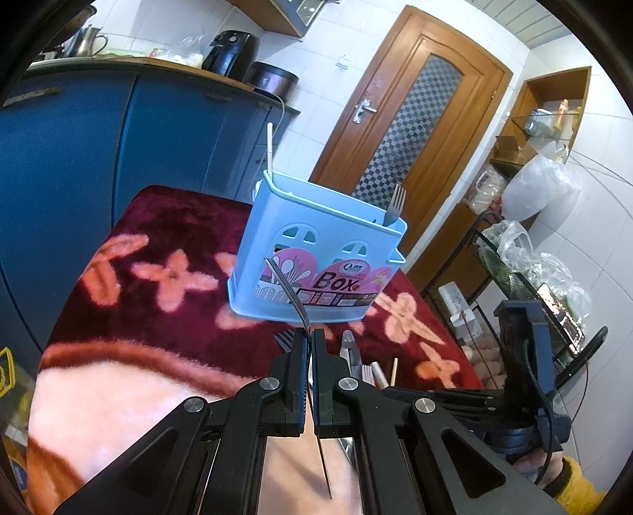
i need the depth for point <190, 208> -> 36.8 cm
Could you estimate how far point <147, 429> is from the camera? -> 11.3 cm
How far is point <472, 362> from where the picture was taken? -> 43.8 cm
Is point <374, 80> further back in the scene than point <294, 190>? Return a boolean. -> true
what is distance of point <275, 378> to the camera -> 8.1 cm
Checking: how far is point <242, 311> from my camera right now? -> 25.3 cm
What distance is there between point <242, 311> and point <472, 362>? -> 50.3 cm
